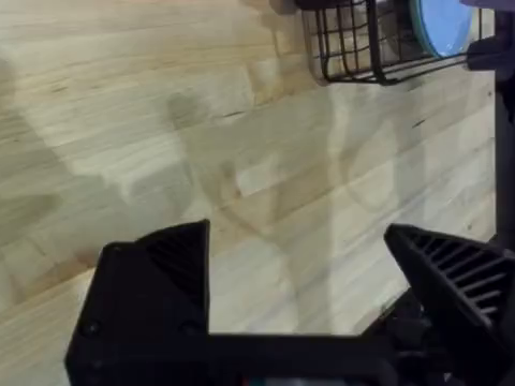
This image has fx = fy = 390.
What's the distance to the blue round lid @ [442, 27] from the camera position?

~61.5 cm

